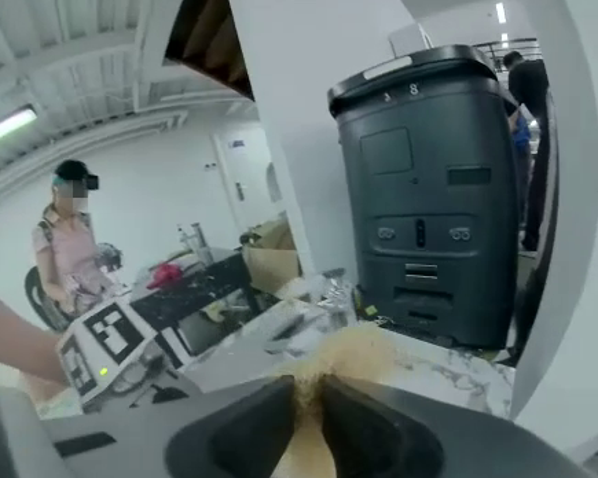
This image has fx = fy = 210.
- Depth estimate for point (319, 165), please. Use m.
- about 0.870 m
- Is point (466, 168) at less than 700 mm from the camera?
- yep
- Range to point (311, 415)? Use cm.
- about 8.6 cm
